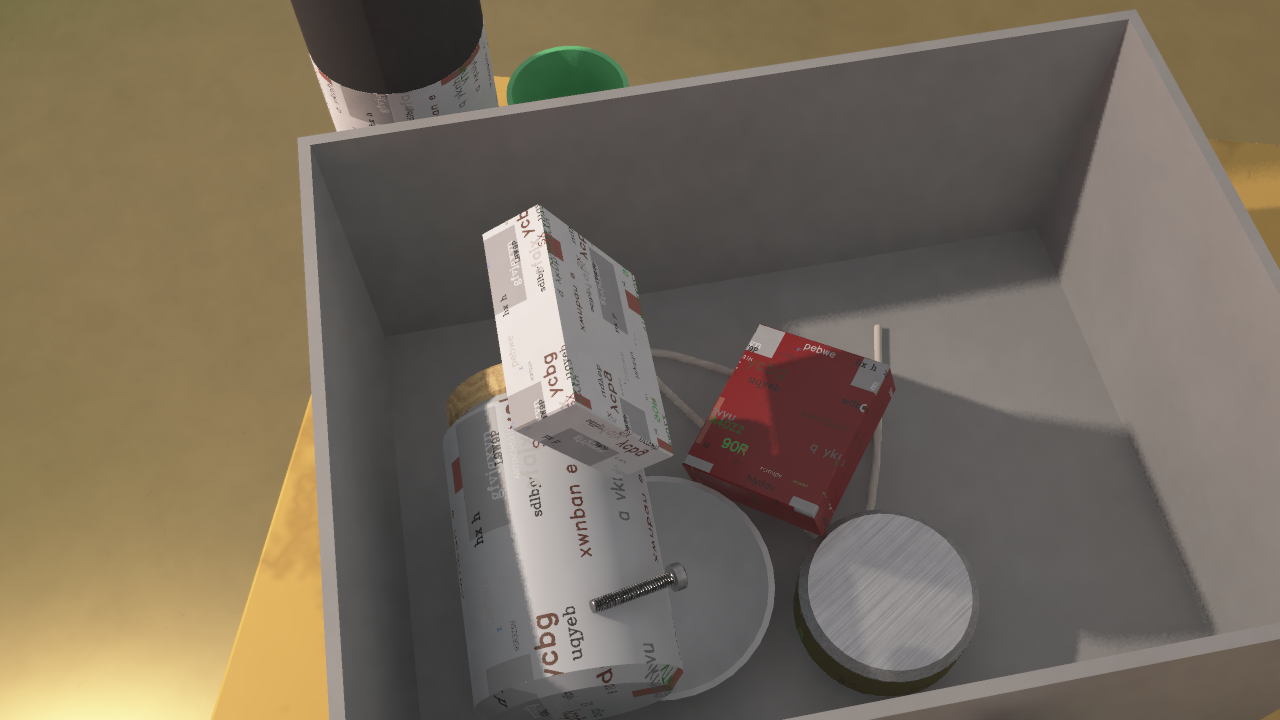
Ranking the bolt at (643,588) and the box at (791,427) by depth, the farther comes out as the box.
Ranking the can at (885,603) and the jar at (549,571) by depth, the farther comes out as the can.
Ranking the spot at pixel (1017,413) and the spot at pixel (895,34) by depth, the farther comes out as the spot at pixel (895,34).
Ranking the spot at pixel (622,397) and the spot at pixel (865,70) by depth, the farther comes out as the spot at pixel (865,70).
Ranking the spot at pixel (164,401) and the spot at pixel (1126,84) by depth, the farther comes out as the spot at pixel (164,401).
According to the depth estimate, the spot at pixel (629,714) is 0.58 meters from the camera.
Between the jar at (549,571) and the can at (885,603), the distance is 0.17 meters.
